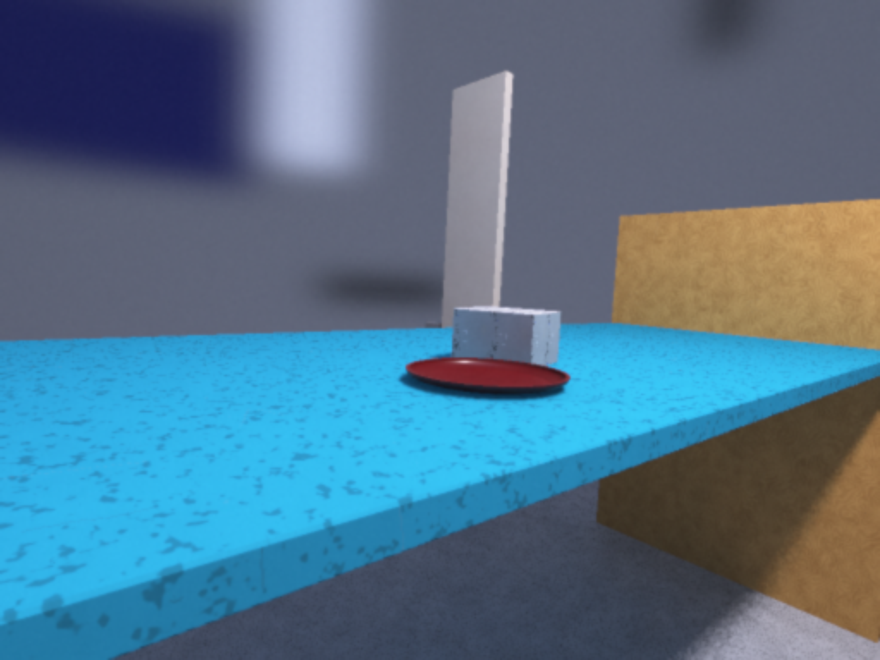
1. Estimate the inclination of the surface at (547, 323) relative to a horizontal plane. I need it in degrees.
90
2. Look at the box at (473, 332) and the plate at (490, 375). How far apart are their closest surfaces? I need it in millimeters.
20
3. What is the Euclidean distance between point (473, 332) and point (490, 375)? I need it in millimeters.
121
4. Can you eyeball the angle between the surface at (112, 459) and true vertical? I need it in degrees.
90
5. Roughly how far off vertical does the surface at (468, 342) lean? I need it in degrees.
0
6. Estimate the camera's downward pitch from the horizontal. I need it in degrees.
5
